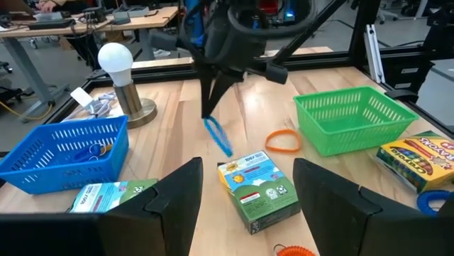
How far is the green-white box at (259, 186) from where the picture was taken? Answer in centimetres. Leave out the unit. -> 28.5
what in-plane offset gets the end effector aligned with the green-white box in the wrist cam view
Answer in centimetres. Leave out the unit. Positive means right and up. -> (2.7, -10.8)
